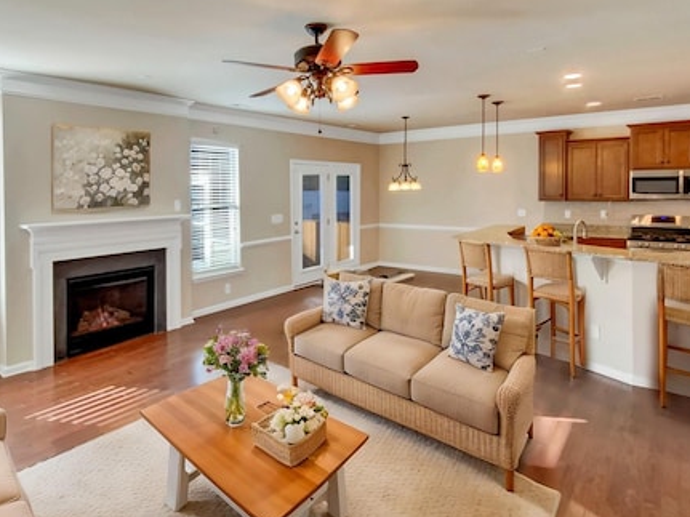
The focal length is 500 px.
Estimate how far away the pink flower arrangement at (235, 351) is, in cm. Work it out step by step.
Edges: (202, 353), (268, 353)
Real size ≈ 35.4 cm
Size in pixels = 268 − 202 = 66 px
Depth = focal length × real size ÷ size in pixels = 500 × 35.4 ÷ 66 = 268.2 cm
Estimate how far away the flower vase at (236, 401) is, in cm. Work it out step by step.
Edges: (235, 376), (235, 427)
Real size ≈ 28.3 cm
Size in pixels = 427 − 376 = 51 px
Depth = focal length × real size ÷ size in pixels = 500 × 28.3 ÷ 51 = 277.5 cm
